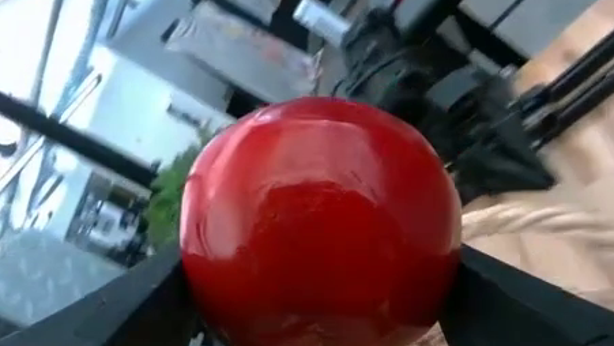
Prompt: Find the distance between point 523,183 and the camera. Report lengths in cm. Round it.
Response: Roughly 44 cm from the viewpoint.

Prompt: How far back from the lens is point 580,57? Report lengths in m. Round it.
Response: Point 580,57 sits about 0.60 m away.

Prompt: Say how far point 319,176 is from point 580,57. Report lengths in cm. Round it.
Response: The distance is about 65 cm.

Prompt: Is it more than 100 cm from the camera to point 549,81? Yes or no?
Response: no

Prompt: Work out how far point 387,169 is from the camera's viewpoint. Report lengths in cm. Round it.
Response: About 8 cm from the camera.

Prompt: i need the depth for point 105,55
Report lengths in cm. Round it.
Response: Close to 480 cm.

